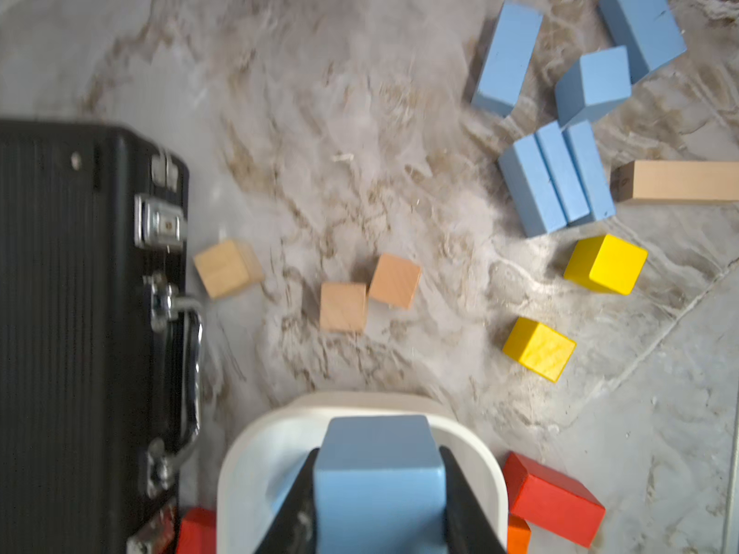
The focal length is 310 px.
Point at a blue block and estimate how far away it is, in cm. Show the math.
Position in the image: (517, 26)
Endpoints: (487, 52), (528, 65)
Apparent span = sqrt((528 - 487)**2 + (65 - 52)**2) = 43 px
Physical span ~ 3.0 cm
Depth = focal length * physical span / apparent span = 310 * 3.0 / 43 = 21.6 cm
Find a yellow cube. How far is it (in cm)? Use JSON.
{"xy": [607, 262], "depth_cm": 20.3}
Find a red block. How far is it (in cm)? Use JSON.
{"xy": [551, 501], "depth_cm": 20.9}
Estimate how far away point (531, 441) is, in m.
0.237
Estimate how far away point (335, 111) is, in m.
0.232
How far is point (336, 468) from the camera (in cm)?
7.0
